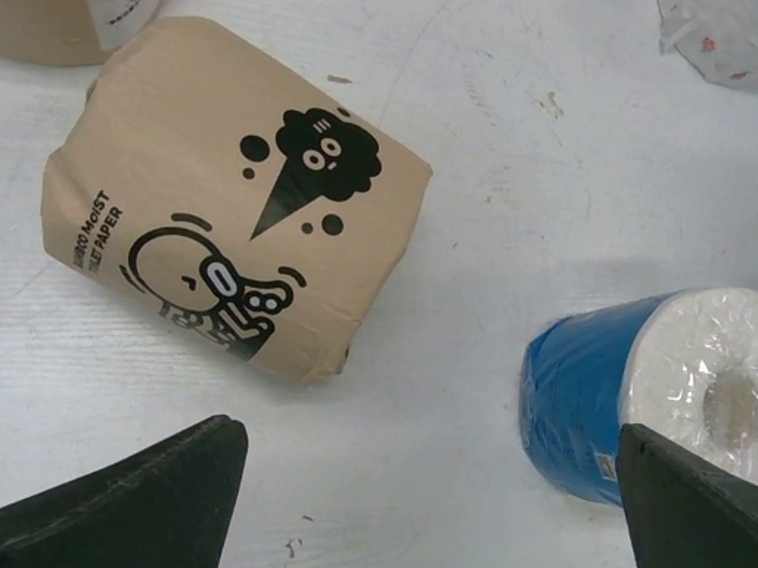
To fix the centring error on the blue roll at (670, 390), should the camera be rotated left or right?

right

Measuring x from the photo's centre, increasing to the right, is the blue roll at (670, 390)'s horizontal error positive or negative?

positive

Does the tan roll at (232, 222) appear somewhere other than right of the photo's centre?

yes

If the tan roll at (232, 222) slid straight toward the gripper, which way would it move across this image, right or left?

right

